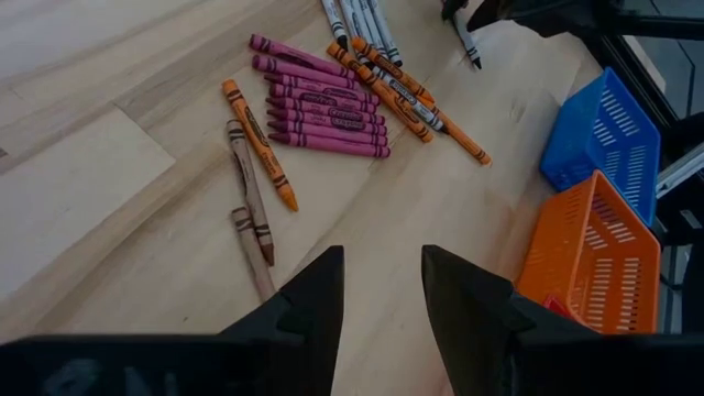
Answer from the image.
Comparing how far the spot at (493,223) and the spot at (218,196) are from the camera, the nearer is the spot at (218,196).
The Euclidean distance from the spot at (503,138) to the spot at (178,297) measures 32.3 centimetres.
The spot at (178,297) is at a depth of 18.5 centimetres.
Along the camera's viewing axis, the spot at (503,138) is 36.3 centimetres out.
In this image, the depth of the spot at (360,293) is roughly 23.8 centimetres.
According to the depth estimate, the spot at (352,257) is 24.2 centimetres from the camera.
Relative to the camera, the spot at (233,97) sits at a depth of 22.2 centimetres.
